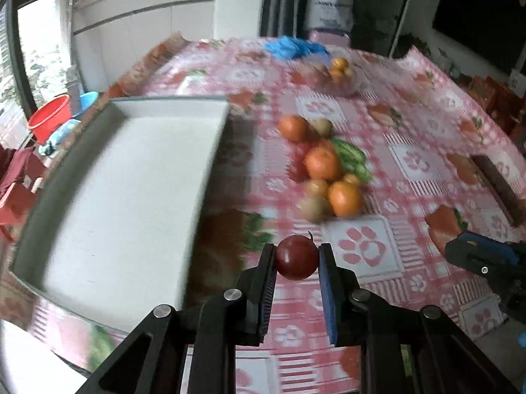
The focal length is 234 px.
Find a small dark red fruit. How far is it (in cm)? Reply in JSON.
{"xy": [297, 257], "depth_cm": 10.5}
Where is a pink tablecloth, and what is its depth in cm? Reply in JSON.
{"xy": [428, 143], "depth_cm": 36.4}
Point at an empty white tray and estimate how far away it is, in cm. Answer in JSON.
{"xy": [118, 181], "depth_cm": 21.1}
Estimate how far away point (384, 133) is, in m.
0.354
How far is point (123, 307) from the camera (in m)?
0.134
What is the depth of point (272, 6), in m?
1.028
